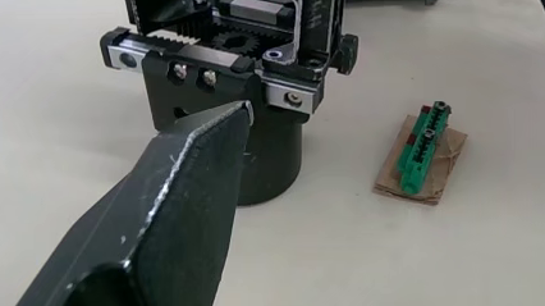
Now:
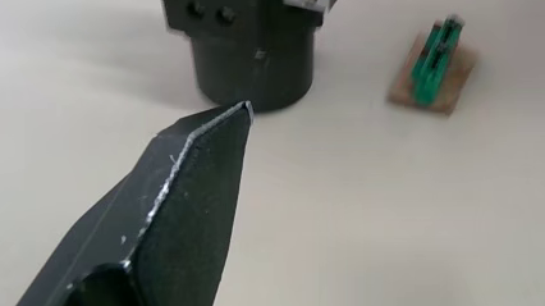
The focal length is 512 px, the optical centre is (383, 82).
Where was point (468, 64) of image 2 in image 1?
[456, 148]
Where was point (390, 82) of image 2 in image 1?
[377, 169]
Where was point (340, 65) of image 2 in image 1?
[329, 151]
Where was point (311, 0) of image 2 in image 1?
[295, 104]
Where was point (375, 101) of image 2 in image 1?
[361, 190]
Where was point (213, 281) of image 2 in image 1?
on the gripper
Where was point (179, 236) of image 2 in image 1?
on the gripper
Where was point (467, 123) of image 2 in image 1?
[453, 213]
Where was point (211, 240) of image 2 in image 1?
on the gripper
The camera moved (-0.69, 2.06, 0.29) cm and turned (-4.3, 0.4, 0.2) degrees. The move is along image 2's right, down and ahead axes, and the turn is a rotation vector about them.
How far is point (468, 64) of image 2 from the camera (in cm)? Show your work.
In image 1: (456, 148)
Lens distortion: small
Without the rotation = (456, 148) rotated by (4.3, -0.4, -0.2) degrees = (452, 109)
Disparity in y = 109 - 64 = 45 px
Pixels from centre = 109 - 82 = 27 px
Depth = (focal length * move down - pixels from centre * move ahead) / disparity = (512 * 2.06 - 27 * 0.29) / 45 = (1054.72 - 7.83) / 45 = 1046.89 / 45 = 23.3 cm
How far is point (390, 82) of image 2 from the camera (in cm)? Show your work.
In image 1: (377, 169)
Lens distortion: small
Without the rotation = (377, 169) rotated by (4.3, -0.4, -0.2) degrees = (374, 130)
Disparity in y = 130 - 82 = 48 px
Pixels from centre = 130 - 82 = 48 px
Depth = (focal length * move down - pixels from centre * move ahead) / disparity = (512 * 2.06 - 48 * 0.29) / 48 = (1054.72 - 13.92) / 48 = 1040.8 / 48 = 21.7 cm
